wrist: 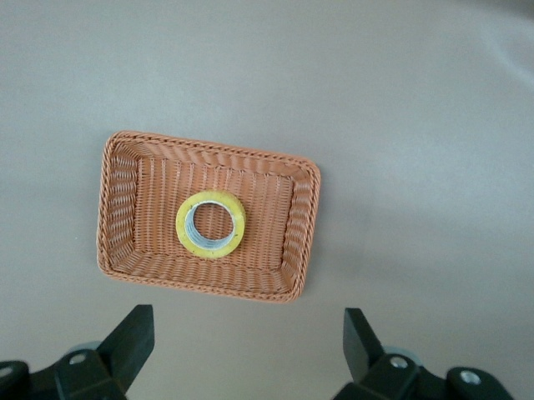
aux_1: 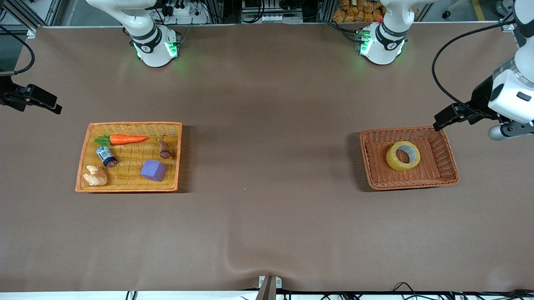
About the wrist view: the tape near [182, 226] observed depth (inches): 20.9
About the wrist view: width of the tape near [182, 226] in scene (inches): 4.5
